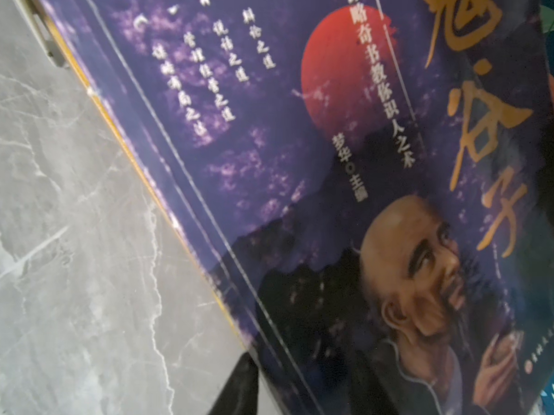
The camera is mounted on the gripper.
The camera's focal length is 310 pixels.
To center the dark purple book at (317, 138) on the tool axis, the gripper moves 0.6 cm to the right and 6.0 cm up.
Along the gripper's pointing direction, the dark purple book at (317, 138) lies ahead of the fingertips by 2.4 cm.
